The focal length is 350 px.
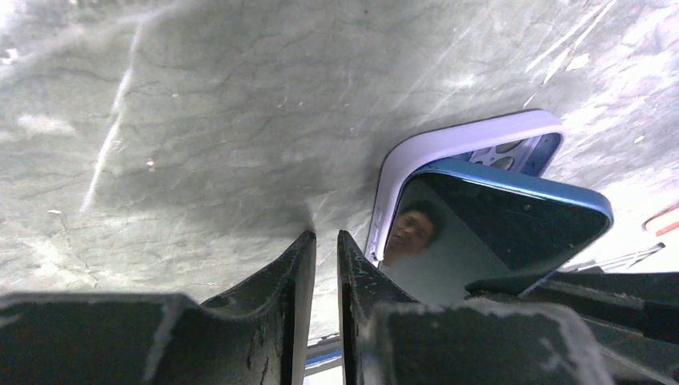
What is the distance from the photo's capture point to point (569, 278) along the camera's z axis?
160 millimetres

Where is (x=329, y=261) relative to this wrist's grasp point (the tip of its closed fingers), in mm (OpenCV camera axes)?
(1, 16, 27)

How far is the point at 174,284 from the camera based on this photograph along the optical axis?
143 mm

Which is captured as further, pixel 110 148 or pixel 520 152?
pixel 520 152

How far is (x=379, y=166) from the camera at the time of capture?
128 mm

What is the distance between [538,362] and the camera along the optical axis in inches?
1.21

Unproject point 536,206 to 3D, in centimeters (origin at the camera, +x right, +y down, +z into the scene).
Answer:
(6.7, 0.4, 11.7)

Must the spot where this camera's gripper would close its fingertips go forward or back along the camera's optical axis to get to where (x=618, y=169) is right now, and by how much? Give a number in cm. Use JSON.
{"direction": "forward", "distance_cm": 7.0}

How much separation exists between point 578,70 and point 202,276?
16.6cm

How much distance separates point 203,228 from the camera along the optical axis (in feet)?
0.396

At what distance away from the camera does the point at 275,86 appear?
8.6 cm

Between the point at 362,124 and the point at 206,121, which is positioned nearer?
the point at 206,121

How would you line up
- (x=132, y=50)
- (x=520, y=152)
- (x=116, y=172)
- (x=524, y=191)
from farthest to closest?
(x=520, y=152)
(x=524, y=191)
(x=116, y=172)
(x=132, y=50)

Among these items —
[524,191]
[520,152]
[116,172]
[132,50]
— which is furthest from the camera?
[520,152]

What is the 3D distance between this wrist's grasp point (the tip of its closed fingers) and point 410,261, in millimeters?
44

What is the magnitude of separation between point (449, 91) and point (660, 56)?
97 millimetres

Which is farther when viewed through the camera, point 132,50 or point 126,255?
point 126,255

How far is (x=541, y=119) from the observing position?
0.131 meters

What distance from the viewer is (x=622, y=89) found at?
0.144 meters

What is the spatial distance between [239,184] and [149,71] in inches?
1.75

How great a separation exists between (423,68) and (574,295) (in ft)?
0.432

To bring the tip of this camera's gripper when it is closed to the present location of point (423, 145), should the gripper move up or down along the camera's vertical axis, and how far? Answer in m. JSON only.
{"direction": "up", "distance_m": 0.034}

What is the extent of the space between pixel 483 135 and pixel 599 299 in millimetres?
99

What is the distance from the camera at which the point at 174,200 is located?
0.106m

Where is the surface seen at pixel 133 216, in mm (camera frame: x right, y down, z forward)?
(-63, 7, 104)

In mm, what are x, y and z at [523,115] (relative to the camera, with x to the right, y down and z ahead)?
(71, -30, 131)

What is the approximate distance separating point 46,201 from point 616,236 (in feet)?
1.618
